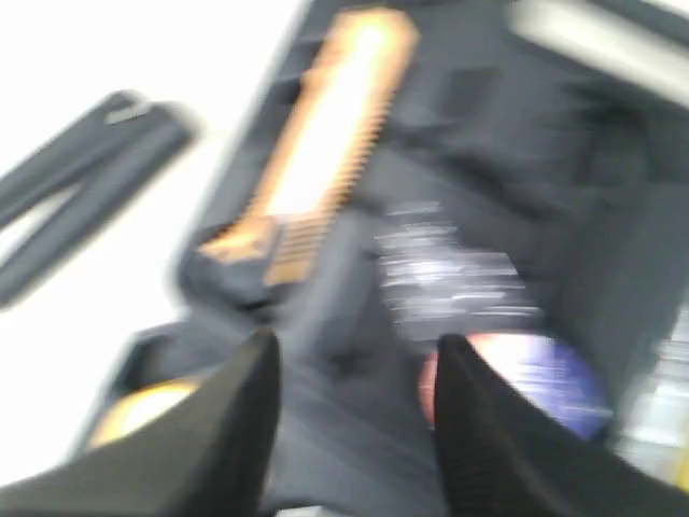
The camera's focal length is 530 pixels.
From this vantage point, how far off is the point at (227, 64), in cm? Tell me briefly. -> Approximately 25.0 centimetres.
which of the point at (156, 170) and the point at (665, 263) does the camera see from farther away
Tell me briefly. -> The point at (156, 170), by depth.
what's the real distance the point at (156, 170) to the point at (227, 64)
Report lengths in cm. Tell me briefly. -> The distance is about 6.0 centimetres.
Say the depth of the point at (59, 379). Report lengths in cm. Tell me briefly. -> It's 23.9 centimetres away.
